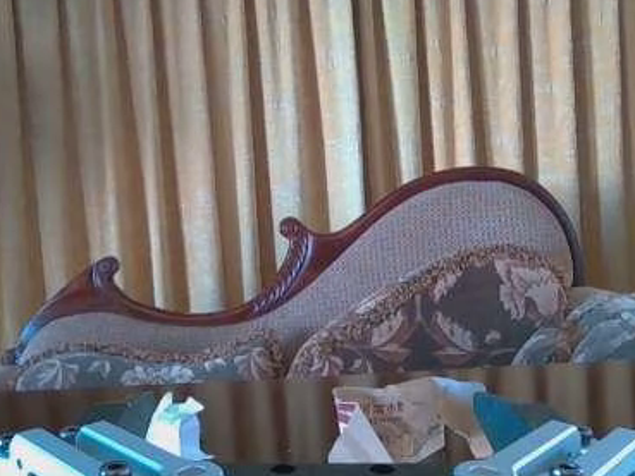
[INFO] pixel column 400, row 78 depth: 2.49 m.
[INFO] pixel column 205, row 6 depth: 2.47 m.
[INFO] estimated depth of pixel column 572, row 150: 2.49 m.
[INFO] pixel column 23, row 313 → pixel column 400, row 78 length: 1.70 m.
[INFO] pixel column 234, row 136 distance from pixel column 205, row 6: 0.49 m.
[INFO] pixel column 611, row 98 depth: 2.48 m.
